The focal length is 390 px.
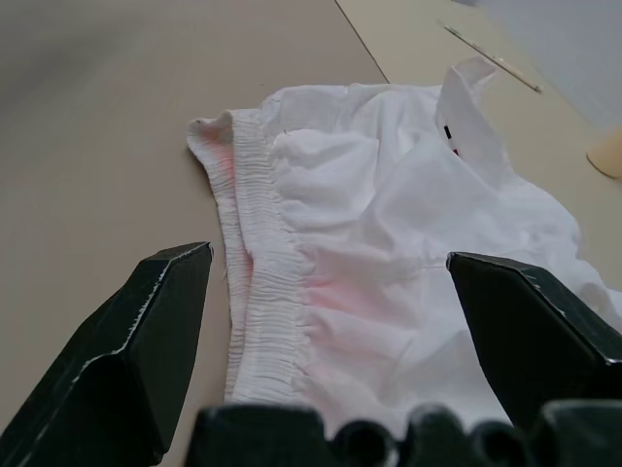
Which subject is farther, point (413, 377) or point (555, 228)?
point (555, 228)

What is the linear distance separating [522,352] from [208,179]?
0.684ft

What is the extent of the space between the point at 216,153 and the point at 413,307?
0.489 feet

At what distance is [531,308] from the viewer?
0.07m

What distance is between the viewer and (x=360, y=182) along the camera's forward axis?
0.25 metres

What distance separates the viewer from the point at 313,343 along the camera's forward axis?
7.05 inches

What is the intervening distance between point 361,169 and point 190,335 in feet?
0.67

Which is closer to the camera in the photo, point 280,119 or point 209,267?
point 209,267

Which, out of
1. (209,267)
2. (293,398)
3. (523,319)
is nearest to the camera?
(523,319)

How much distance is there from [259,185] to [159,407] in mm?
173

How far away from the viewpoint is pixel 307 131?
0.888 ft

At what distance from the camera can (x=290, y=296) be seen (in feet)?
0.62

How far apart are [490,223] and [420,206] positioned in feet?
0.20

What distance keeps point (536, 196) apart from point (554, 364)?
299 mm

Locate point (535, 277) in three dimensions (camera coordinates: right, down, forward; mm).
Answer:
(43, 8, 71)

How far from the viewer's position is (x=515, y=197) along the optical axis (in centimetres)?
30.8

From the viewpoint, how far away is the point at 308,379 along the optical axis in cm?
16.9

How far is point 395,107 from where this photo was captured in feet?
1.05

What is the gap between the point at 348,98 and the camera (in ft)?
1.01

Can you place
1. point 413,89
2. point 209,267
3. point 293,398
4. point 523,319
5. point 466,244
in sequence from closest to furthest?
point 523,319 → point 209,267 → point 293,398 → point 466,244 → point 413,89

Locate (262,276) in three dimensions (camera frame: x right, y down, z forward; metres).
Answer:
(-0.021, 0.022, 0.191)

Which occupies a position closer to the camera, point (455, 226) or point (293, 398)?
point (293, 398)

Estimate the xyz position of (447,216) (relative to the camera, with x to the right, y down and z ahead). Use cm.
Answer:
(9.2, -1.0, 24.9)
